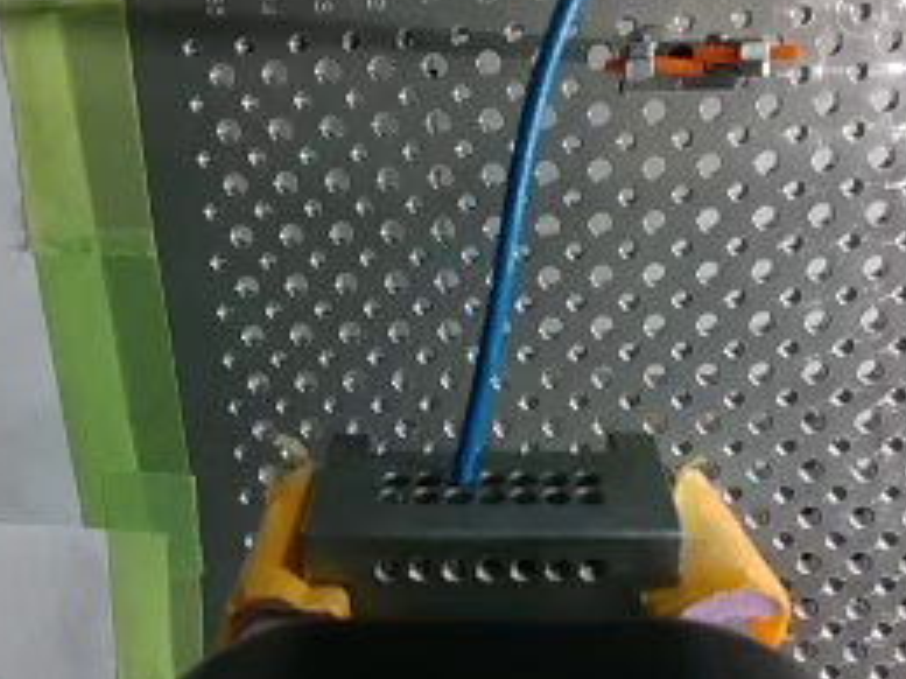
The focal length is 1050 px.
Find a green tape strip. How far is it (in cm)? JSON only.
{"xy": [64, 29], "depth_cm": 39.5}
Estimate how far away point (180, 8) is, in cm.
38.9
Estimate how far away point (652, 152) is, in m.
0.387
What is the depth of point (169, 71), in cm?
39.6
